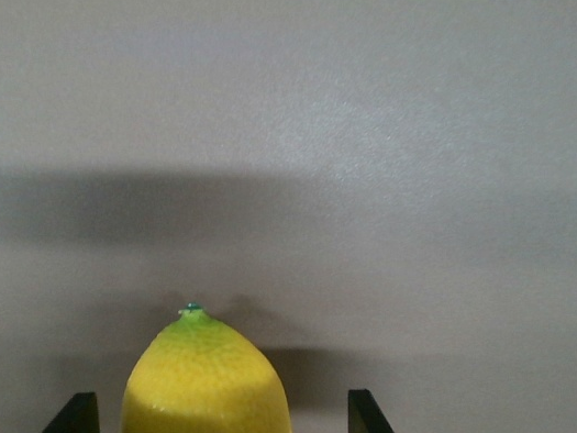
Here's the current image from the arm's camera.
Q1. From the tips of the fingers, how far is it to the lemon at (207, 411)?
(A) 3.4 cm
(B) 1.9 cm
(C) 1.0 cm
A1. (A)

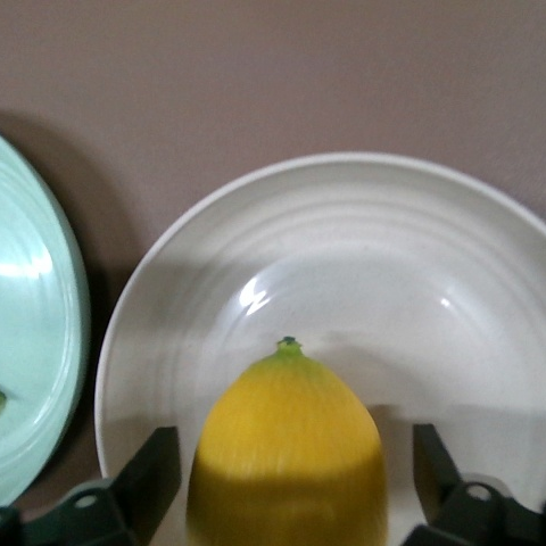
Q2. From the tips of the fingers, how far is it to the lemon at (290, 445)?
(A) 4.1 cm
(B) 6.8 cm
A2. (A)

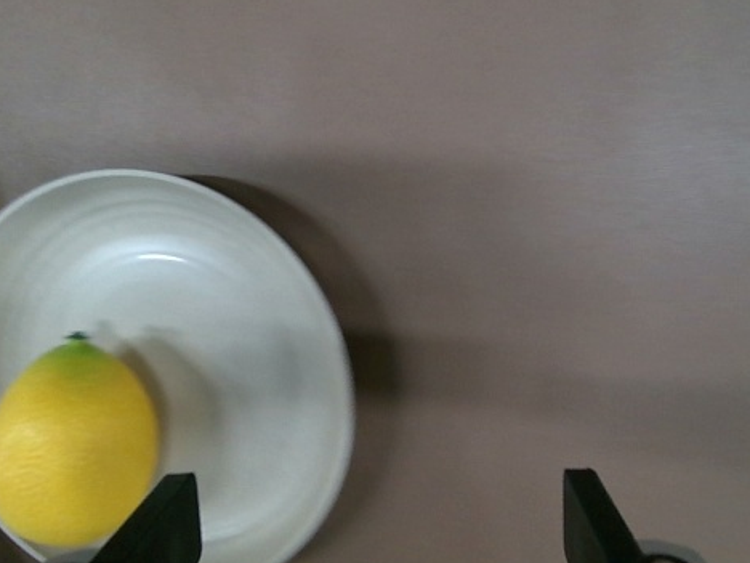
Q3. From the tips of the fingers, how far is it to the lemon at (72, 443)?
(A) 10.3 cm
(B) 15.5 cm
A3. (B)

